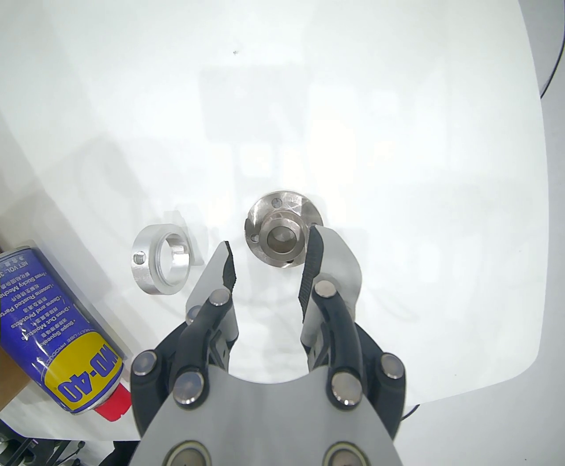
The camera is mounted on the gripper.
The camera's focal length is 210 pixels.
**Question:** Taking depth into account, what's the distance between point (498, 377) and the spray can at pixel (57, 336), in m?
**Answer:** 0.412 m

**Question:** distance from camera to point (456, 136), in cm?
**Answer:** 12.6 cm

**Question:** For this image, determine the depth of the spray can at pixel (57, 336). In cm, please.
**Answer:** 16.5 cm

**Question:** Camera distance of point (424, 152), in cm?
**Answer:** 13.1 cm

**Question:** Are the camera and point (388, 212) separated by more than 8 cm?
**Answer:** yes

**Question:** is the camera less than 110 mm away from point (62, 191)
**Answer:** no

